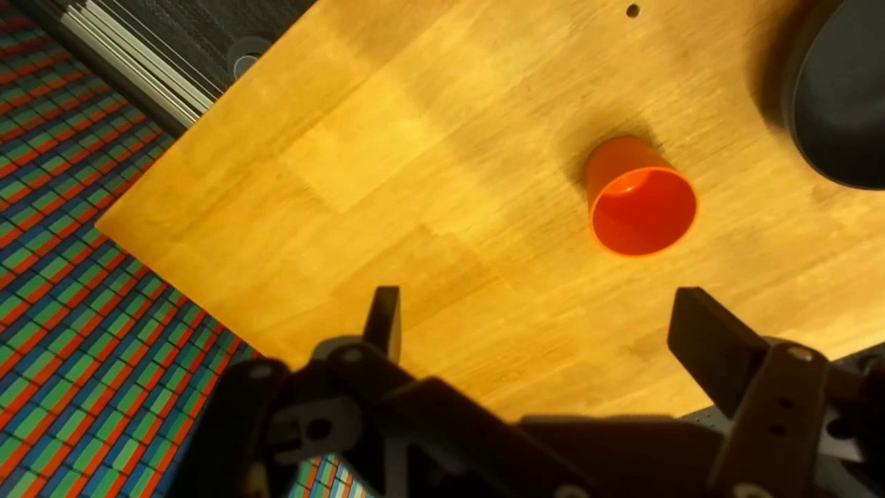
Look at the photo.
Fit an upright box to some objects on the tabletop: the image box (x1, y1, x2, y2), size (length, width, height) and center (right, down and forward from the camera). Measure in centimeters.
- orange cup: [584, 136, 698, 257], [7.5, 7.5, 8.4], [15.3, -4.9, 40.8] cm

